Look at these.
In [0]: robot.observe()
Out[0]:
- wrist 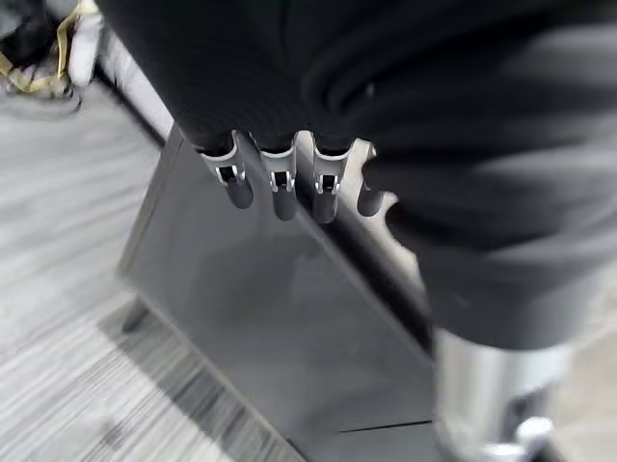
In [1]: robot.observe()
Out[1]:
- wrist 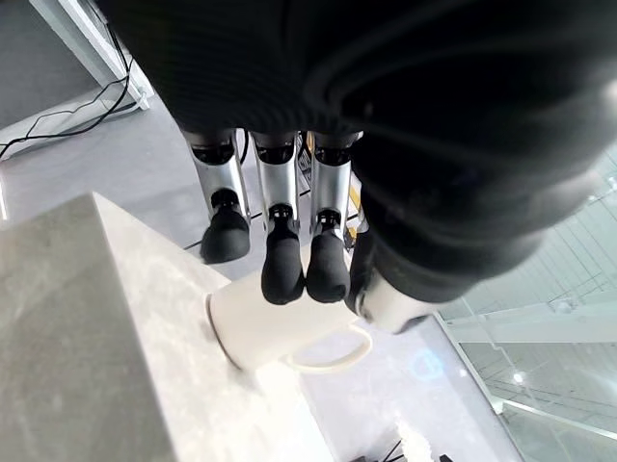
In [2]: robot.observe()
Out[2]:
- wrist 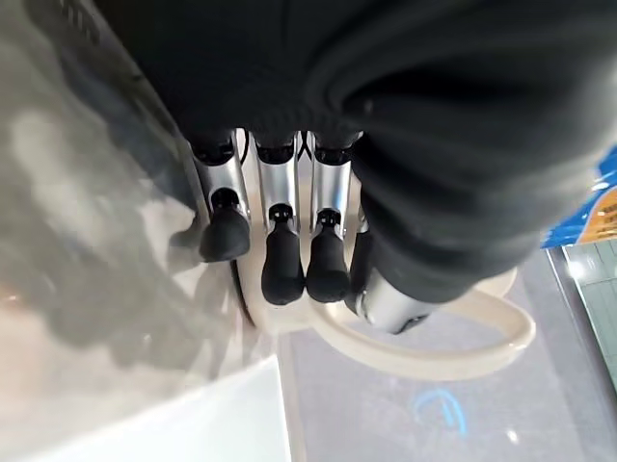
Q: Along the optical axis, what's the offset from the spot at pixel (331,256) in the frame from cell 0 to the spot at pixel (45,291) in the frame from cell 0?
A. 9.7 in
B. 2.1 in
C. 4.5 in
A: A
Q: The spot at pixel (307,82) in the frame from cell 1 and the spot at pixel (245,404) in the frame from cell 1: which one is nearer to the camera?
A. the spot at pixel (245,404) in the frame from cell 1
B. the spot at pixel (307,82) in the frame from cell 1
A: B
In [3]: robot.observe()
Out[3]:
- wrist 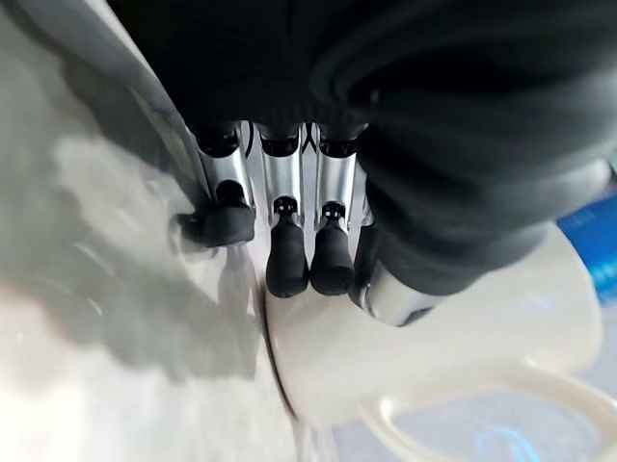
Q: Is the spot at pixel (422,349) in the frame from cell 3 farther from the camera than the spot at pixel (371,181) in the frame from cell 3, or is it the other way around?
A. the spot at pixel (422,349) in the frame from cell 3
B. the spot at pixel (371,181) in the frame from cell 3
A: A
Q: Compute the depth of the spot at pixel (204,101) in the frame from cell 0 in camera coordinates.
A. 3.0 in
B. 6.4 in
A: A
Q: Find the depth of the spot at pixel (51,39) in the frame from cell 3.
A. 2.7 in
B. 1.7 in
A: A
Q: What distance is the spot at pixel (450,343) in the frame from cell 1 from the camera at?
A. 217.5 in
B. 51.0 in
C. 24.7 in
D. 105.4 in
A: C
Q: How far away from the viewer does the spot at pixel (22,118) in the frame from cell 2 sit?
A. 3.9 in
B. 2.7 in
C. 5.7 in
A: B
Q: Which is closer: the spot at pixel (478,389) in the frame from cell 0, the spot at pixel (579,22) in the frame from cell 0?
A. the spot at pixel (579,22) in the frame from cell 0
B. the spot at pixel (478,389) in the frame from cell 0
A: A
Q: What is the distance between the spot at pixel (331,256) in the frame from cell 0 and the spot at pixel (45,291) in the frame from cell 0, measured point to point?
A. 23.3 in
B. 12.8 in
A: A
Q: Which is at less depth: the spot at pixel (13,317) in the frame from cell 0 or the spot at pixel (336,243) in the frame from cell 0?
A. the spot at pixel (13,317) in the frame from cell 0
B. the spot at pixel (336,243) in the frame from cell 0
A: B
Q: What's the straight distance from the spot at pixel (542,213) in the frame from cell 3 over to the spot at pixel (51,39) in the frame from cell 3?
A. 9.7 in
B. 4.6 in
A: B
